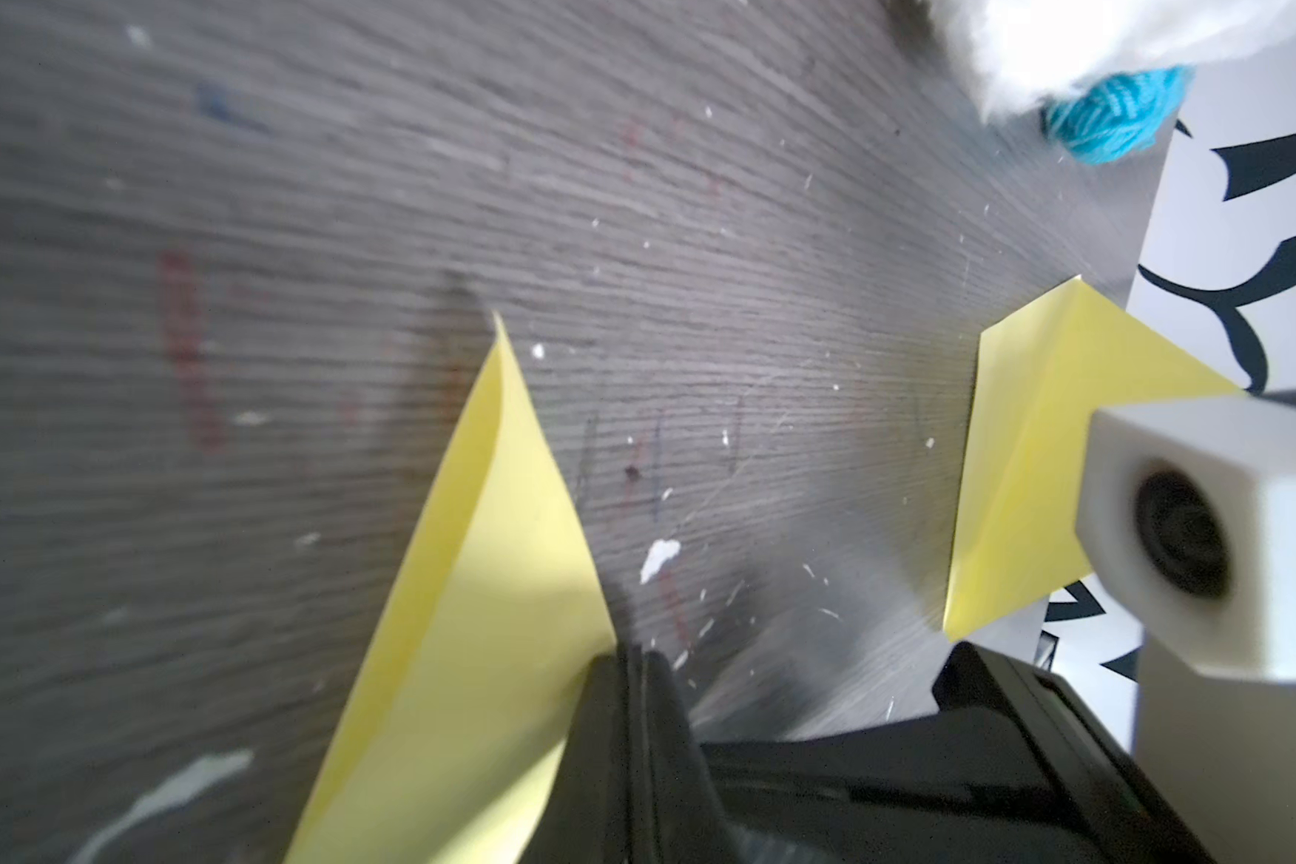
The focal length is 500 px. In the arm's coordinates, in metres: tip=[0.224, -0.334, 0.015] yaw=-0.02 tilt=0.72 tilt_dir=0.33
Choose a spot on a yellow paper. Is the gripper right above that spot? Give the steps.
Yellow paper: at (478, 589)
Where the gripper would land: (606, 681)
Offset right in the image ≈ -0.026 m
Offset up in the image ≈ 0.031 m
Image right, in the arm's axes = (cos(yaw), sin(yaw)) = (cos(-0.02), sin(-0.02)) = (1.000, -0.020)
Image up, in the arm's axes = (-sin(yaw), cos(yaw)) = (0.020, 1.000)
Move = offset right · image right + offset up · image up = -0.026 · (1.000, -0.020) + 0.031 · (0.020, 1.000) = (-0.025, 0.032) m
Target = tip + move = (0.224, -0.334) + (-0.025, 0.032) = (0.199, -0.302) m
Length of the move = √((-0.025)² + 0.032²) = 0.041 m
Lined up (within 0.02 m)? 0.041 ≥ 0.02, so no
